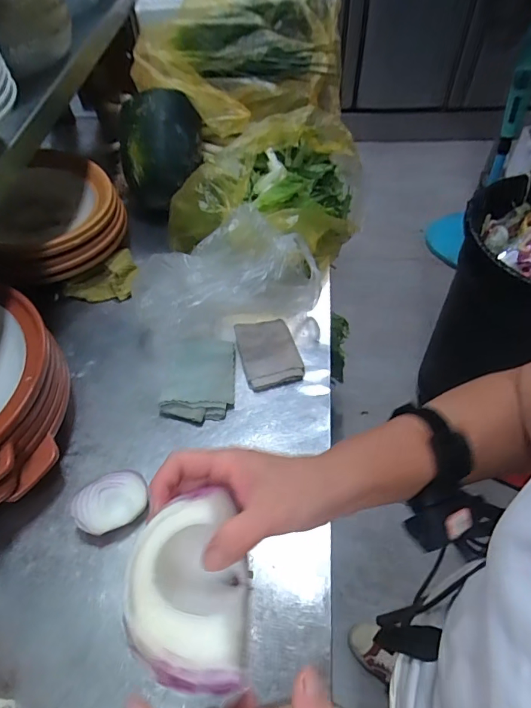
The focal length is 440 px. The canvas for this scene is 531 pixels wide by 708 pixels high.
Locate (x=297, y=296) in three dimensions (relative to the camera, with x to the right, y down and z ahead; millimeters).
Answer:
(56, -98, 804)

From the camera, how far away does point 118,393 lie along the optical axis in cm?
77.9

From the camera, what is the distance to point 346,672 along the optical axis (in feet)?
3.771

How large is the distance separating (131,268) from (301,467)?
753 millimetres

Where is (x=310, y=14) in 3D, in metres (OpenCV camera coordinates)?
(0.101, -0.774, 1.108)

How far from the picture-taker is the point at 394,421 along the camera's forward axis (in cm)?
35.7

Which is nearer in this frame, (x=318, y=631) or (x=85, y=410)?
(x=318, y=631)

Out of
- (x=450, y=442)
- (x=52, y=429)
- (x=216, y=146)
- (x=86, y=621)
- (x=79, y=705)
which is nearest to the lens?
(x=450, y=442)

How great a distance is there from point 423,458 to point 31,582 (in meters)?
0.564

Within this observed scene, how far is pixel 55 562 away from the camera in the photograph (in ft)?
1.966

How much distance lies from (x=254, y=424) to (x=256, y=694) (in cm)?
37.5

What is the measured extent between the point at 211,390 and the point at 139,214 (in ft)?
2.020

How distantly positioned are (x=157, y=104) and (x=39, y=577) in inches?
37.24

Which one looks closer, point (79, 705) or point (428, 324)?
point (79, 705)

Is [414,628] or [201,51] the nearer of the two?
[414,628]

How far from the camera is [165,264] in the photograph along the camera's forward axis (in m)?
0.748

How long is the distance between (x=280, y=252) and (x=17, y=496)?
544mm

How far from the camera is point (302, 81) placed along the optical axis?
1108mm

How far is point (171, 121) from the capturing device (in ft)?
3.289

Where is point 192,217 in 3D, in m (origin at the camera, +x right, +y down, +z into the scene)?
(-0.158, -0.289, 0.983)

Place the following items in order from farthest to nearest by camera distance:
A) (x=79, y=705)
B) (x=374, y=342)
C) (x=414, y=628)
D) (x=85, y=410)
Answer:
1. (x=374, y=342)
2. (x=85, y=410)
3. (x=79, y=705)
4. (x=414, y=628)

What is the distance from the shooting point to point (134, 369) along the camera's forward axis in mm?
820

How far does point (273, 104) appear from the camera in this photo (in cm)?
115.3
